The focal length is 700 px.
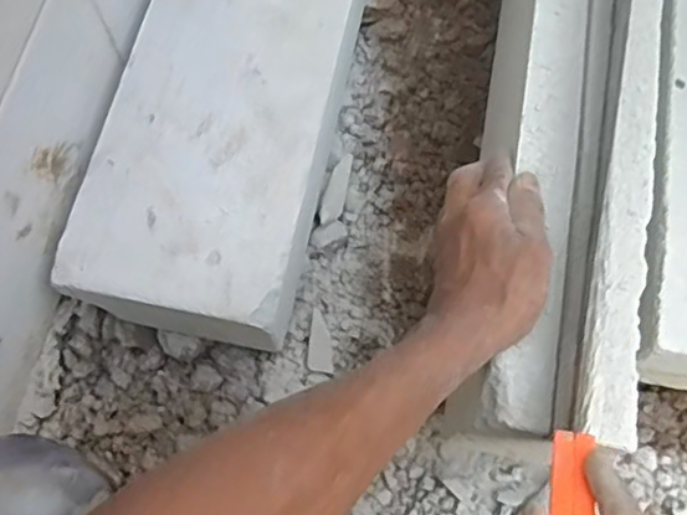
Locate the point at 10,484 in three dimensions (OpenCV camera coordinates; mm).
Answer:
(-158, 108, 327)

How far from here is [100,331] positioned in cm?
68.6

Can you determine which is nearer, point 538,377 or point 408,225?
point 538,377

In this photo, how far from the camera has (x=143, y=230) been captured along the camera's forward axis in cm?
60.7

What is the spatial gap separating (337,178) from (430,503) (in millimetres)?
327

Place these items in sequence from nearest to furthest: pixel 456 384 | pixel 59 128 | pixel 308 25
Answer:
1. pixel 456 384
2. pixel 59 128
3. pixel 308 25

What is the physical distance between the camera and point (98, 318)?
686 mm

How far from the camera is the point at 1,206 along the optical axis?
54.8 cm

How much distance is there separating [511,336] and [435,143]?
36.3 cm

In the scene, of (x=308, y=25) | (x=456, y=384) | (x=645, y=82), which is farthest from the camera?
(x=308, y=25)

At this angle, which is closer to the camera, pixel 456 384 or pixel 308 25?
pixel 456 384

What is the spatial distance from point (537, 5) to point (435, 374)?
12.78 inches

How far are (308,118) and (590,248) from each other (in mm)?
279

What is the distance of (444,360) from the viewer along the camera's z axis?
16.39 inches

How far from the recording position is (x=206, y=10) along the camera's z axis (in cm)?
68.5

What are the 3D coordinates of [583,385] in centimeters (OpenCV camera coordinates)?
(15.6, 8.3, 46.7)

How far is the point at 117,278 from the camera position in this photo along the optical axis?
23.38 inches

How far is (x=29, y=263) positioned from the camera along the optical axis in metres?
0.605

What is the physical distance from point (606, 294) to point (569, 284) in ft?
0.081

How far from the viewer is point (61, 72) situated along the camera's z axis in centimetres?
59.1

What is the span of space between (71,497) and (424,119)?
22.19 inches

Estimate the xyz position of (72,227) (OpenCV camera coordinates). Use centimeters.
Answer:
(-24.0, -2.7, 60.9)

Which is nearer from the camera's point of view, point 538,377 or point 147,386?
point 538,377
